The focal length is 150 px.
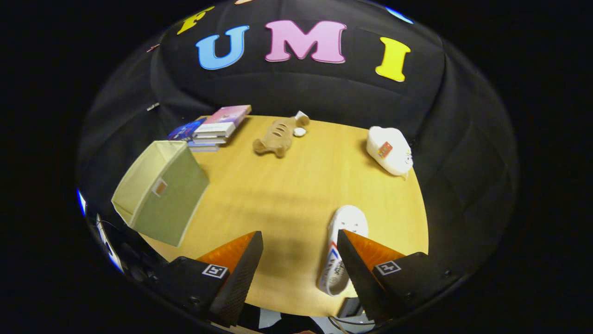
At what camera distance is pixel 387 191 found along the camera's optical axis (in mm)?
396

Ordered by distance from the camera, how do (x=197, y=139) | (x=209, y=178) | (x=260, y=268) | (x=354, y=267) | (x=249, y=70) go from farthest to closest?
(x=249, y=70) → (x=197, y=139) → (x=209, y=178) → (x=260, y=268) → (x=354, y=267)

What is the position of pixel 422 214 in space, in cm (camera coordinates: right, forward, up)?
(36.3, 32.8, -14.0)

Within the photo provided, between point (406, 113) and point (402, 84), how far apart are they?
0.199 metres

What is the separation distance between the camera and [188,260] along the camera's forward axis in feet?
0.202

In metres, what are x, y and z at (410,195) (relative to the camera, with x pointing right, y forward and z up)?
(0.343, 0.380, -0.081)

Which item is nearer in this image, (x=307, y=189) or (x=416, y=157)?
(x=307, y=189)

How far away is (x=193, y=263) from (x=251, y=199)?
33.2 cm

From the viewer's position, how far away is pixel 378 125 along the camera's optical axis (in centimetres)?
72.7

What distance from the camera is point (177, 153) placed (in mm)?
274

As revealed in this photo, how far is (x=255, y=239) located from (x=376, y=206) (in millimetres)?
343

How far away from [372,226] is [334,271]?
0.165 meters

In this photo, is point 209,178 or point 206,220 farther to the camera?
point 209,178

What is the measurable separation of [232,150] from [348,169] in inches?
16.88

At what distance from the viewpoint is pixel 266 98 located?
0.697m

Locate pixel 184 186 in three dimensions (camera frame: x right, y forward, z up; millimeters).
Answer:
(-300, 308, -39)

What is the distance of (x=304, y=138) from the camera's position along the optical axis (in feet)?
1.932

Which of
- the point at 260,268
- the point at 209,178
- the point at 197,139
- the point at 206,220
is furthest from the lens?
the point at 197,139

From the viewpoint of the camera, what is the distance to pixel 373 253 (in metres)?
0.088

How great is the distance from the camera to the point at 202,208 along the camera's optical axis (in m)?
0.356

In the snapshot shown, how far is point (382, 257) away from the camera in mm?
80

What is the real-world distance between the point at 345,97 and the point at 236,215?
0.724 meters
